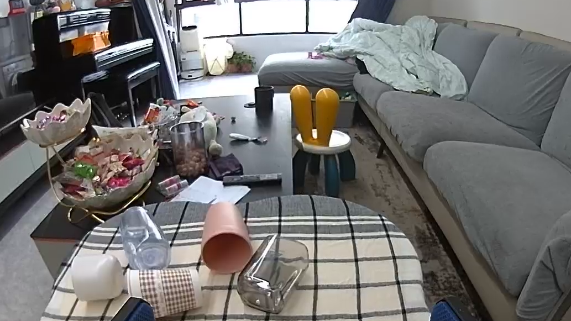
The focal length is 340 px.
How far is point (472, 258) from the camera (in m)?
0.865
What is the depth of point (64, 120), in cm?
61.4
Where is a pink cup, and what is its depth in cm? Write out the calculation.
Position in the image: (227, 249)
Opposite edges: (226, 202), (226, 273)
Apparent size = 273 - 202 = 71 px
Actual size ~ 10.9 cm
Distance = focal length * actual size / apparent size = 340 * 10.9 / 71 = 52.2 cm
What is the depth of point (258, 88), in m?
1.479
